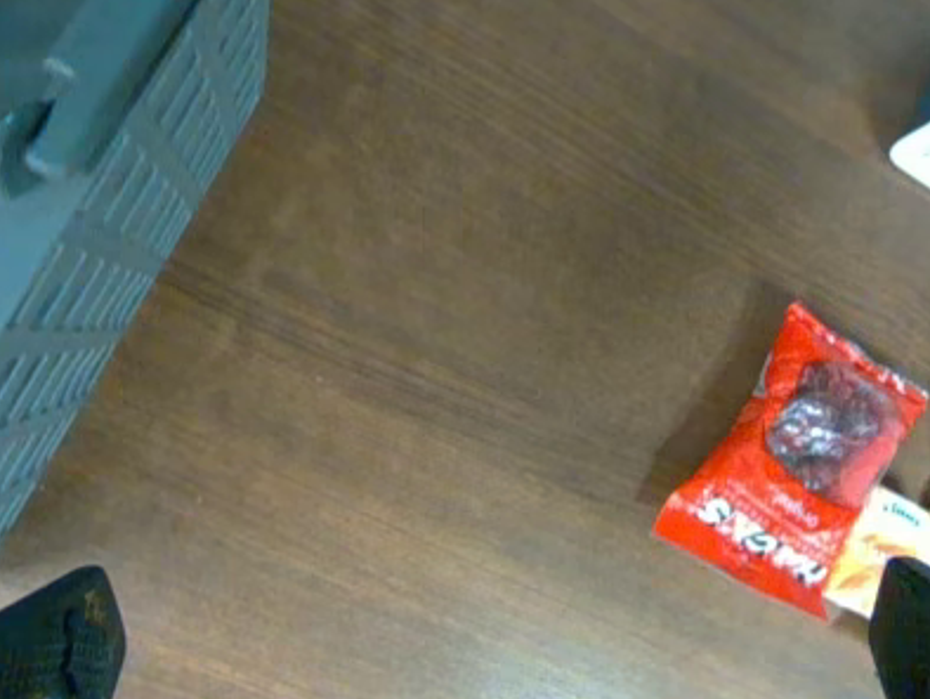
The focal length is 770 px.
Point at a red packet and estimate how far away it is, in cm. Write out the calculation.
Pixel: (765, 508)
Endpoints: (735, 577), (860, 349)
Size in the image = √((860 − 735)² + (577 − 349)²) = 260 px
Real size ≈ 15.9 cm
Depth = focal length × real size ÷ size in the image = 770 × 15.9 ÷ 260 = 47.1 cm
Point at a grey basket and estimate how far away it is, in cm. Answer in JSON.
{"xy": [105, 159], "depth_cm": 16.5}
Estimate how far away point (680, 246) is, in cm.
47.8
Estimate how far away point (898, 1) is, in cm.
51.8
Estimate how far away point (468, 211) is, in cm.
45.2
